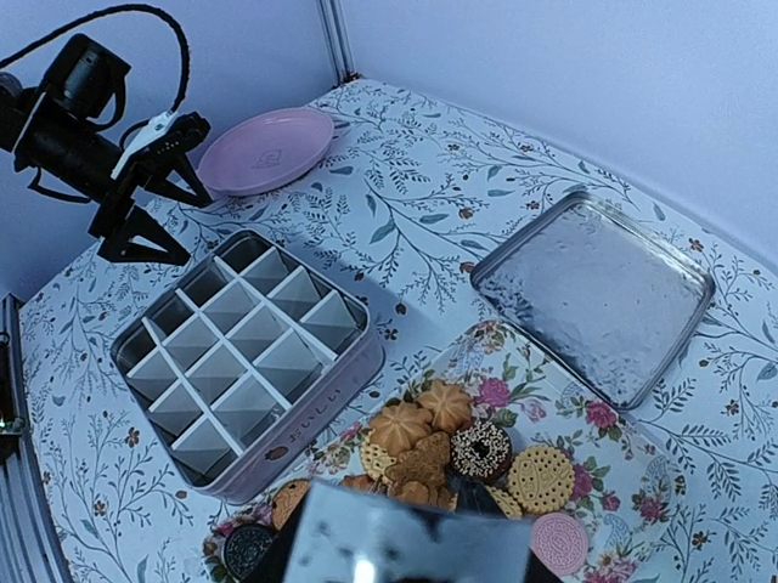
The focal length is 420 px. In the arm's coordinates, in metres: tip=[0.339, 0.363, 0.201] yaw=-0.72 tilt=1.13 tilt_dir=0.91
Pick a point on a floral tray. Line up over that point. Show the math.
Floral tray: pixel (627, 492)
Where the gripper would land: (435, 546)
Offset right in the picture ≈ 0.138 m
Offset up in the picture ≈ 0.017 m
Picture right, in the arm's axes = (cos(yaw), sin(yaw)) = (cos(-0.72), sin(-0.72)) = (0.752, -0.659)
Picture up, in the arm's axes = (-sin(yaw), cos(yaw)) = (0.659, 0.752)
Move = offset right × picture right + offset up × picture up = 0.138 × (0.752, -0.659) + 0.017 × (0.659, 0.752) = (0.115, -0.078) m
Target = tip + move = (0.339, 0.363) + (0.115, -0.078) = (0.454, 0.285) m
Length of the move = √(0.115² + (-0.078)²) = 0.139 m
Lined up before the move (within 0.02 m)? 0.139 ≥ 0.02, so no
